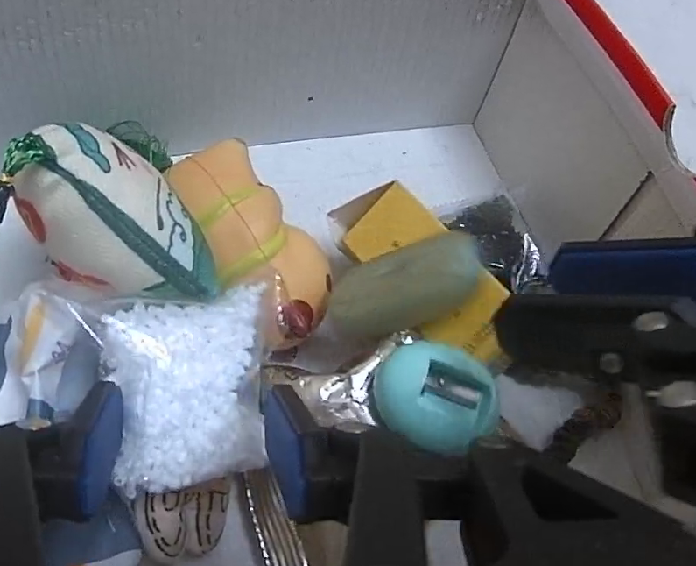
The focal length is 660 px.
**Question:** Could you estimate how far pixel (444, 145) is from the camera? No need to be exact.
**Answer:** 311 mm

**Question:** Pixel (459, 18) to pixel (444, 145), how far? No need to be exact.
**Answer:** 69 mm

**Question:** Is it more than 240 mm from the camera to pixel (67, 391)?
**Answer:** no

